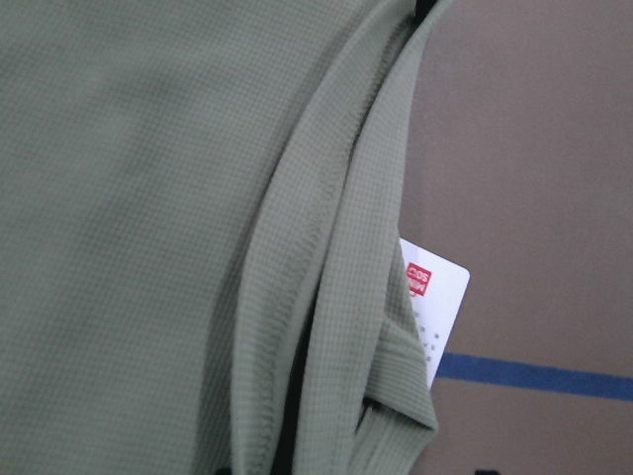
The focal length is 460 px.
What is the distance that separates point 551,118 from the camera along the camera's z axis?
0.21 metres

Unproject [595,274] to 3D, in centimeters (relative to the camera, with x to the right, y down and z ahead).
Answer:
(12.2, 1.7, 20.1)

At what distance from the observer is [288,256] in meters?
0.16

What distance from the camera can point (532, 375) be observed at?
0.18 m

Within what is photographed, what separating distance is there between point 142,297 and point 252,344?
0.127ft

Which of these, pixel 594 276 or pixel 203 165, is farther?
pixel 594 276

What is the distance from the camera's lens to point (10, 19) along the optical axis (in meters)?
0.15

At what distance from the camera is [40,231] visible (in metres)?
0.14

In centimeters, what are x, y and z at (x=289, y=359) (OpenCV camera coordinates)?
(-1.0, 4.2, 15.5)

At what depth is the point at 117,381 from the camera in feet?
0.47

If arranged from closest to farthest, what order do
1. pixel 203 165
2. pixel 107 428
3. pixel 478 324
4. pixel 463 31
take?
pixel 107 428
pixel 203 165
pixel 478 324
pixel 463 31

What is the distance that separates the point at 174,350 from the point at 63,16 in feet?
0.40

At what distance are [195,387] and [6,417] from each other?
0.05m

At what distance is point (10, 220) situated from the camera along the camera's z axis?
0.14 m

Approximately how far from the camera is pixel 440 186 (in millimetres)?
186

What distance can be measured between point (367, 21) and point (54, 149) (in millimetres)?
122

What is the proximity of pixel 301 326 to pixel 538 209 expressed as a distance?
11.7 cm

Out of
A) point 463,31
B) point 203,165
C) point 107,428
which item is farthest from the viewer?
point 463,31

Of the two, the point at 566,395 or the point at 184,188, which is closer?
the point at 184,188

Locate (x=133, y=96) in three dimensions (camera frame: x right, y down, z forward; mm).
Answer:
(-64, -48, 158)

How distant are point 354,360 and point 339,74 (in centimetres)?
10.5

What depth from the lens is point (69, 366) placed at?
0.457 ft
